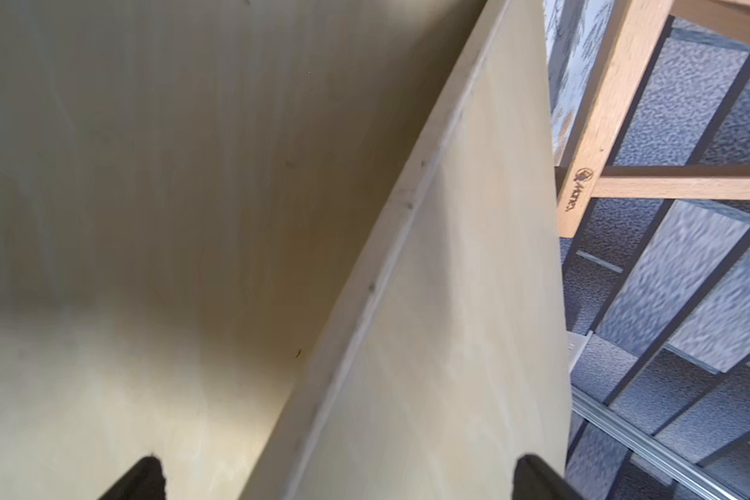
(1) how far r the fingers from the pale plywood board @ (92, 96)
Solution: 9.0 centimetres
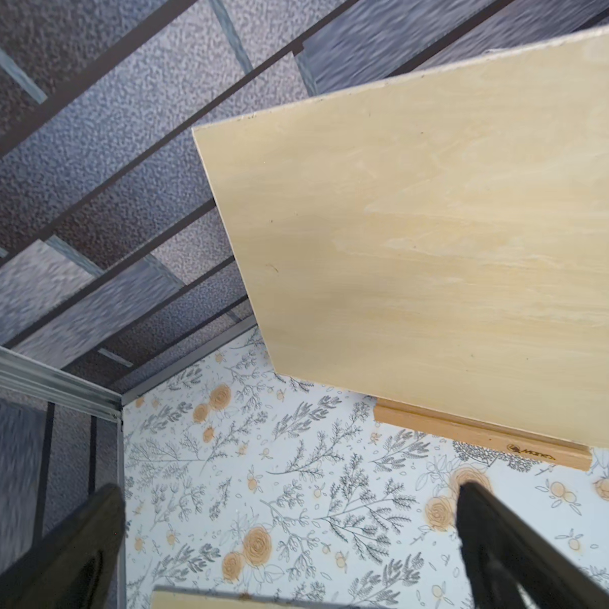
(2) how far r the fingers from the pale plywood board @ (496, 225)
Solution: 23.0 centimetres
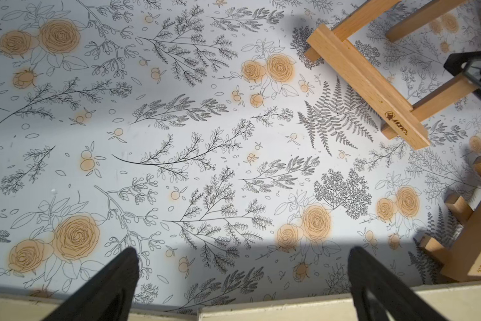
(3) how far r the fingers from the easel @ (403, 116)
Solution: 25.3 centimetres
